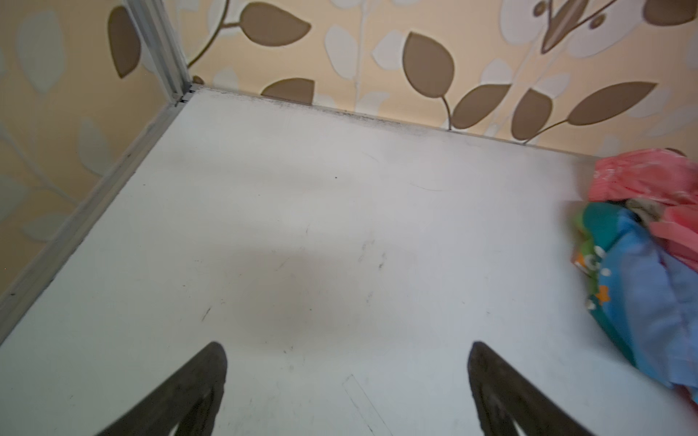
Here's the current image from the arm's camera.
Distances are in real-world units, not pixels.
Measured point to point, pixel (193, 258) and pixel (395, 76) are 15.1 inches apart.
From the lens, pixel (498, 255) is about 12.2 inches away.
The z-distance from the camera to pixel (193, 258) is 9.9 inches.
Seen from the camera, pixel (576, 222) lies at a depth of 14.4 inches.
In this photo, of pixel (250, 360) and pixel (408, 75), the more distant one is pixel (408, 75).
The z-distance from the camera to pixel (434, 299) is 10.4 inches.
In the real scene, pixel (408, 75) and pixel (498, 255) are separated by 11.7 inches, point to point.
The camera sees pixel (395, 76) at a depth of 16.0 inches.
